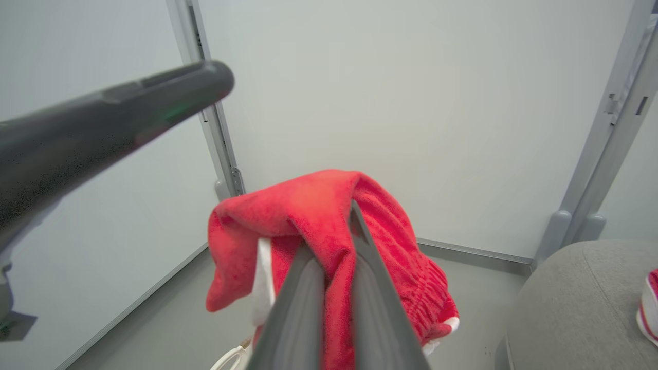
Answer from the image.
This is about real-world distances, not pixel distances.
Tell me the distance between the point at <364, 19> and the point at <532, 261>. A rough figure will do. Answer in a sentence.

A string stretched from the point at <364, 19> to the point at <532, 261> would measure 0.76 metres.

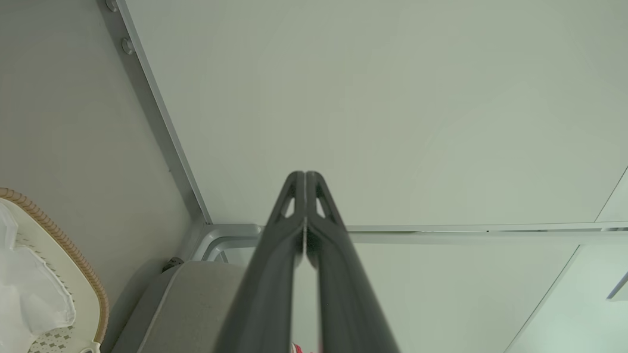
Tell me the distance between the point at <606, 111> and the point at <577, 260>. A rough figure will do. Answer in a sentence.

A string stretched from the point at <606, 111> to the point at <577, 260> would measure 0.50 metres.

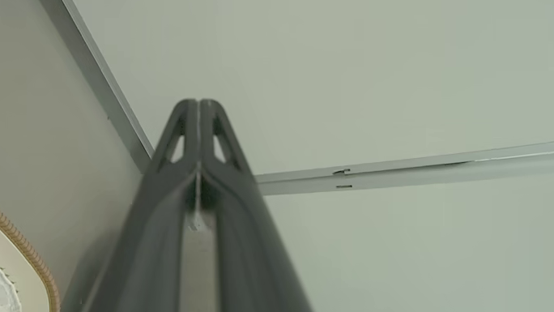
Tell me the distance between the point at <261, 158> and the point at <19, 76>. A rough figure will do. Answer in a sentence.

A string stretched from the point at <261, 158> to the point at <19, 76> would measure 0.54 metres.

